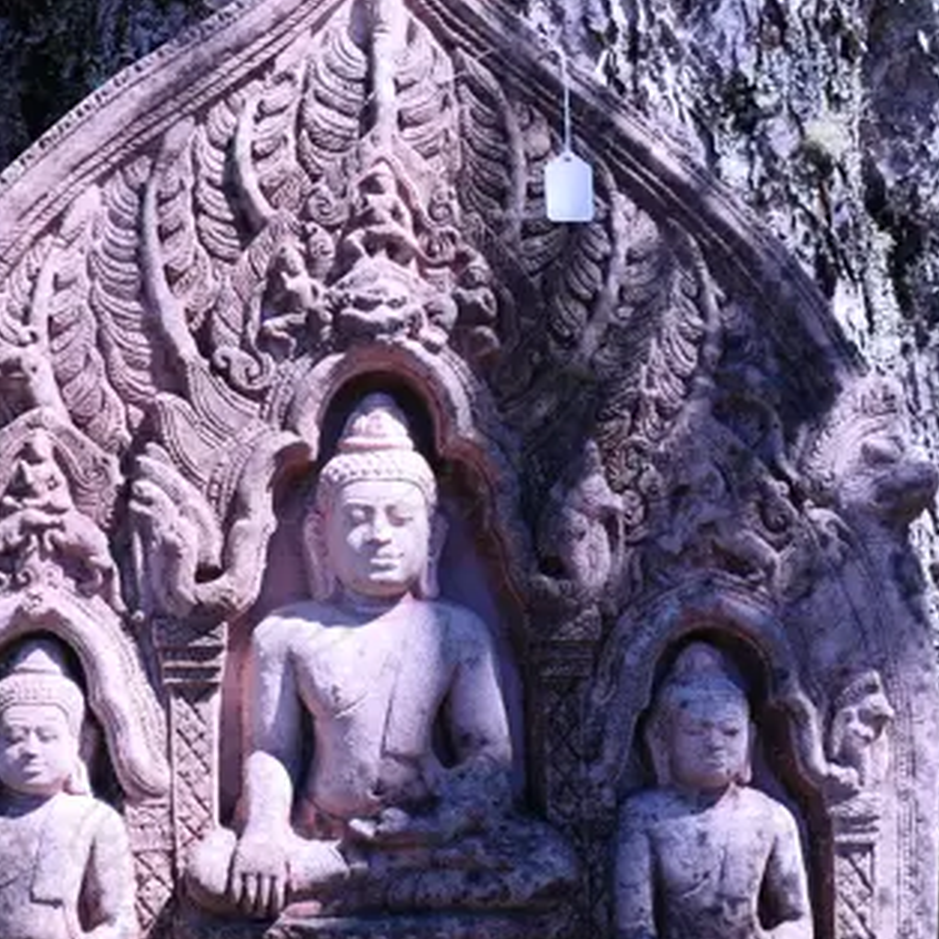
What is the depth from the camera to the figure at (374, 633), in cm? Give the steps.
Edges: (390, 397), (246, 914)
Actual size parallel to the image plane ≈ 31.2 cm
Size in the image = √((390 − 246)² + (914 − 397)²) = 537 px
Focal length ≈ 2660 px
Depth = focal length × actual size ÷ size in the image = 2660 × 31.2 ÷ 537 = 154.5 cm
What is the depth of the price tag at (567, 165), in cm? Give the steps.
Edges: (562, 50), (580, 224)
Actual size parallel to the image plane ≈ 10.3 cm
Size in the image = √((580 − 562)² + (224 − 50)²) = 175 px
Depth = focal length × actual size ÷ size in the image = 2660 × 10.3 ÷ 175 = 156.6 cm
